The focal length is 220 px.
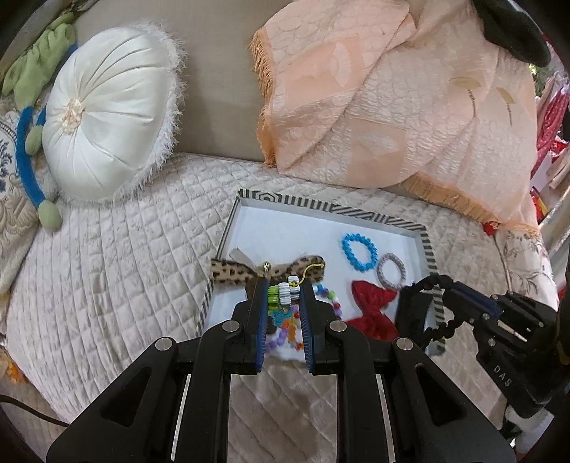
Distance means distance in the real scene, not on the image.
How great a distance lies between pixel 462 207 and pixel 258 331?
1.867 feet

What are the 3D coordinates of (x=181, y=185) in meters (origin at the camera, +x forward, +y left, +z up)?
(0.379, 0.190, 0.090)

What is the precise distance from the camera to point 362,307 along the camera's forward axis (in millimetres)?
273

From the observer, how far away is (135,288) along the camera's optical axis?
0.259m

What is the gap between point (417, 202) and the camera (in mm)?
429

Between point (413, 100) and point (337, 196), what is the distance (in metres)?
0.239

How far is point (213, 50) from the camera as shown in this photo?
287mm

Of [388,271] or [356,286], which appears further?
[388,271]

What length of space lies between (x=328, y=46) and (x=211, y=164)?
0.326m

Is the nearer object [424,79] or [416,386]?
[416,386]

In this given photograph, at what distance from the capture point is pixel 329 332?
2.93 inches

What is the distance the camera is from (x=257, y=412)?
0.192m

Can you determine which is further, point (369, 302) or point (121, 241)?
point (121, 241)

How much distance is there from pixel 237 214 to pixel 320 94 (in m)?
0.234

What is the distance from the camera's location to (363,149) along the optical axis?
361mm

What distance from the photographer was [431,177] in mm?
357

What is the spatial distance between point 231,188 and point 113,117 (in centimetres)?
25.5

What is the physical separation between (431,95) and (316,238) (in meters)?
0.344

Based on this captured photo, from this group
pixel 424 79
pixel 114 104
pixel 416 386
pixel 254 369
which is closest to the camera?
pixel 416 386

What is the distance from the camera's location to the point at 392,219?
339mm

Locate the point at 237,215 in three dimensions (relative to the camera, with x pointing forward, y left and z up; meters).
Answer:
(0.343, 0.070, 0.028)

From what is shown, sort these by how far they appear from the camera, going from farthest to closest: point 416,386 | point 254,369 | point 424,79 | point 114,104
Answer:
point 424,79 → point 114,104 → point 254,369 → point 416,386

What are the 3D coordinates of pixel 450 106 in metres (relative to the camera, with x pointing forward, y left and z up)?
(0.262, -0.309, 0.233)
